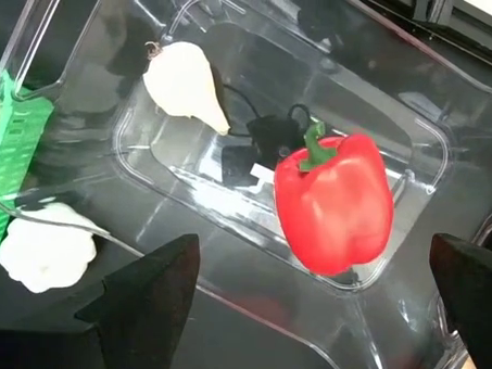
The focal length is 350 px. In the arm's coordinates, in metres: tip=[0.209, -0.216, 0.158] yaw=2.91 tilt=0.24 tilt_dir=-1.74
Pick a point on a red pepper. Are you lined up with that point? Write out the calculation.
Red pepper: at (332, 206)
Where the gripper would land: (310, 207)
Gap right in the picture ~ 0.012 m
Gap up in the picture ~ 0.001 m
Picture right, in the arm's axes = (cos(yaw), sin(yaw)) = (cos(2.91), sin(2.91)) = (-0.973, 0.230)
Picture up, in the arm's axes = (-sin(yaw), cos(yaw)) = (-0.230, -0.973)
Move = gap right * picture right + gap up * picture up = 0.012 * (-0.973, 0.230) + 0.001 * (-0.230, -0.973) = (-0.012, 0.002) m
New position = tip + move = (0.209, -0.216) + (-0.012, 0.002) = (0.197, -0.214) m
Distance to move = sqrt((-0.012)**2 + 0.002**2) = 0.012 m
Lined up (within 0.02 m)? 0.012 < 0.02, so yes
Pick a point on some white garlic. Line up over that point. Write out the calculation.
White garlic: at (186, 88)
Where the gripper would land: (310, 207)
Gap right in the picture ~ -0.081 m
Gap up in the picture ~ 0.071 m
Picture right, in the arm's axes = (cos(yaw), sin(yaw)) = (cos(2.91), sin(2.91)) = (-0.973, 0.230)
Picture up, in the arm's axes = (-sin(yaw), cos(yaw)) = (-0.230, -0.973)
Move = gap right * picture right + gap up * picture up = -0.081 * (-0.973, 0.230) + 0.071 * (-0.230, -0.973) = (0.062, -0.088) m
New position = tip + move = (0.209, -0.216) + (0.062, -0.088) = (0.271, -0.304) m
Distance to move = sqrt(0.062**2 + (-0.088)**2) = 0.108 m
Lined up before moving (within 0.02 m)? 0.108 >= 0.02, so no
